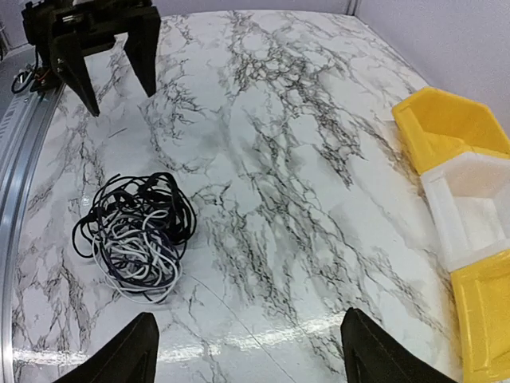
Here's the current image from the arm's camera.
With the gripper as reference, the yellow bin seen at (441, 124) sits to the right.
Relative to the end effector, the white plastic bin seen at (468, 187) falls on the right.
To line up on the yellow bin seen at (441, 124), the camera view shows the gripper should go up.
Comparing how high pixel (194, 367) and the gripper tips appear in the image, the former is lower.
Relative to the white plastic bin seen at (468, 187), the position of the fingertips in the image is lower.
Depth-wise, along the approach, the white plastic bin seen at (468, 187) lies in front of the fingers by 19.3 centimetres.
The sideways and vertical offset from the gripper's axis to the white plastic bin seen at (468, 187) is 29.1 centimetres right and 3.5 centimetres down.
